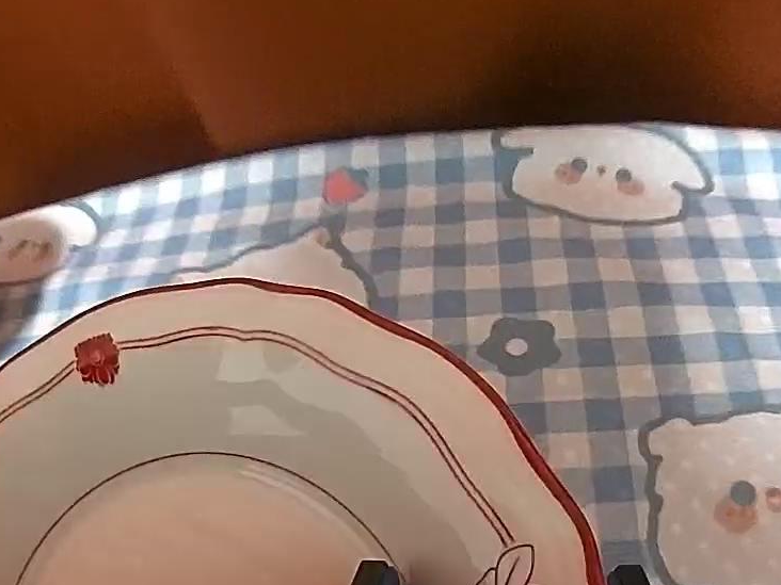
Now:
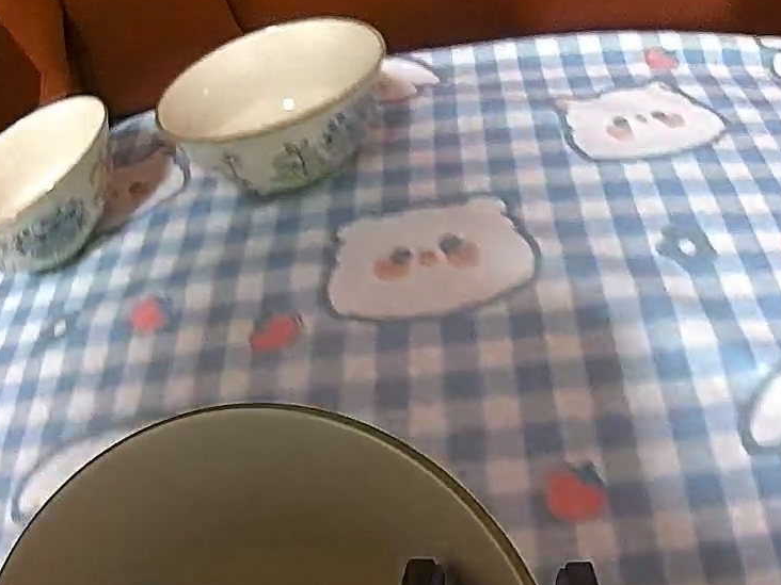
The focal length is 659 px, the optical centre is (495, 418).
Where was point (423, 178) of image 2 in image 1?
hidden
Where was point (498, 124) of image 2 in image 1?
hidden
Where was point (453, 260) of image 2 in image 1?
hidden
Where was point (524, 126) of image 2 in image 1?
hidden
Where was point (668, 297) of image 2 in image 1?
out of view
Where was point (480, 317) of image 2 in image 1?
out of view
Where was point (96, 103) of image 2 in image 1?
out of view
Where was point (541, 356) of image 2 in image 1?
out of view
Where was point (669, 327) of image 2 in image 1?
out of view
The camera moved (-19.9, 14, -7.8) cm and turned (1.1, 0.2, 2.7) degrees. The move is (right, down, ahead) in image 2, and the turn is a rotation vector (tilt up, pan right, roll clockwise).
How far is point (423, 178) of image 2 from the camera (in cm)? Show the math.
Match in image 1: hidden, so can't triangulate
Estimated depth ~ 34.1 cm
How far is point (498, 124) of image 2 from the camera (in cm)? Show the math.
Match in image 1: hidden, so can't triangulate
Estimated depth ~ 36.3 cm
